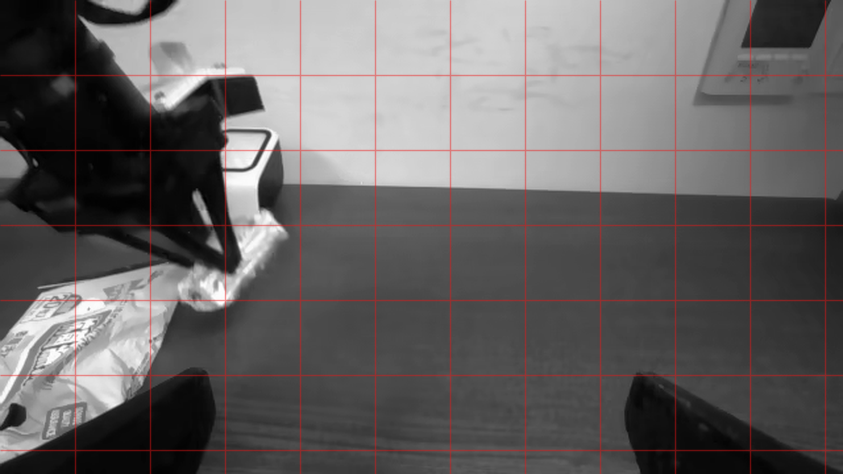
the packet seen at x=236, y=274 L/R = left
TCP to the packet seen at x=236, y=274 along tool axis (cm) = 17.3
